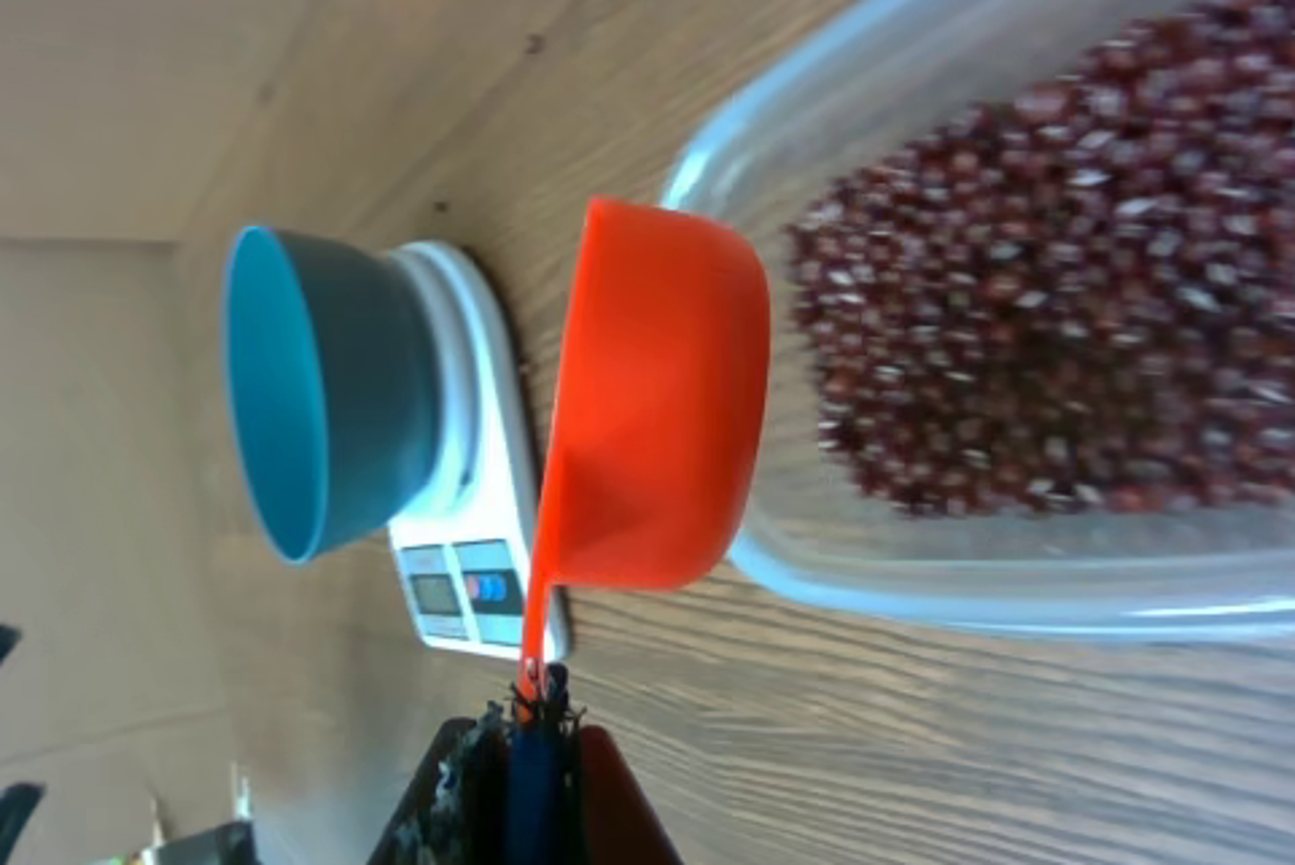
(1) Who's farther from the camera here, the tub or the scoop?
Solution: the tub
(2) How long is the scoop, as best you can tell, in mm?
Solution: 58 mm
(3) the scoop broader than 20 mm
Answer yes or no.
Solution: yes
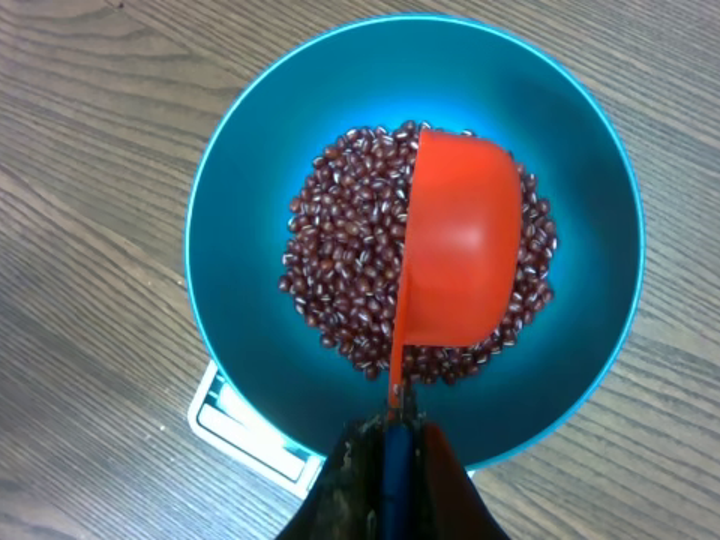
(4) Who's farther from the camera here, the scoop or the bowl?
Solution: the bowl
